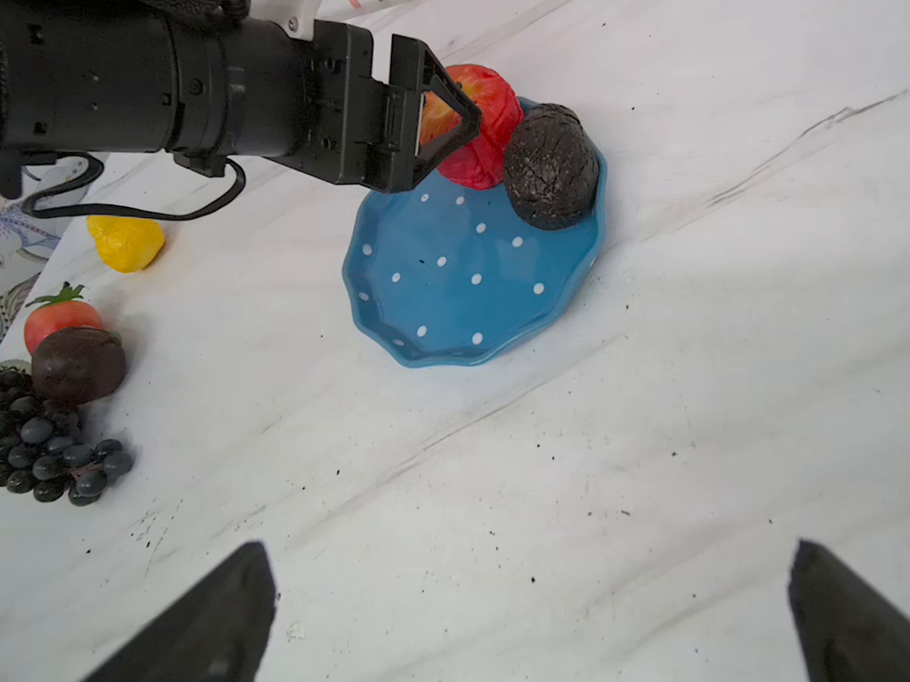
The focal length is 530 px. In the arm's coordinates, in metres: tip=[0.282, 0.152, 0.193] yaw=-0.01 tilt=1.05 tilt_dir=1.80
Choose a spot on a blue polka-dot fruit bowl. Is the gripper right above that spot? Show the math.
Blue polka-dot fruit bowl: at (469, 272)
Spot straight below the gripper: (684, 610)
Gap right in the picture ≈ -0.113 m
Gap up in the picture ≈ 0.184 m
Picture right, in the arm's axes = (cos(yaw), sin(yaw)) = (cos(-0.01), sin(-0.01)) = (1.000, -0.010)
Picture up, in the arm's axes = (-sin(yaw), cos(yaw)) = (0.010, 1.000)
Move = gap right × picture right + gap up × picture up = -0.113 × (1.000, -0.010) + 0.184 × (0.010, 1.000) = (-0.111, 0.185) m
New position = tip + move = (0.282, 0.152) + (-0.111, 0.185) = (0.171, 0.337) m
Length of the move = √((-0.111)² + 0.185²) = 0.216 m
Lined up (within 0.02 m)? 0.216 ≥ 0.02, so no
